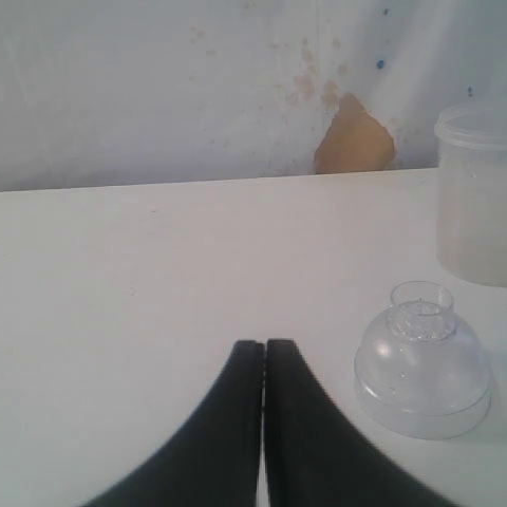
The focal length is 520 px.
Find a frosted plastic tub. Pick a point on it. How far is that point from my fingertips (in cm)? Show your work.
Where the fingertips would meet: at (262, 368), depth ≈ 12.0 cm
Frosted plastic tub: at (500, 147), depth ≈ 39.8 cm
Forward = object depth − fingertip depth = 39.8 − 12.0 = 27.8 cm
Right of the fingertips ≈ 18.4 cm
Down from the fingertips ≈ -9.5 cm
Distance = √(forward² + right² + down²) = √(27.8² + 18.4² + (-9.5)²) = 34.7 cm
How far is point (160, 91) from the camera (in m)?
0.68
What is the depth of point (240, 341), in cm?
42.1
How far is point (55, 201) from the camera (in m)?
0.73
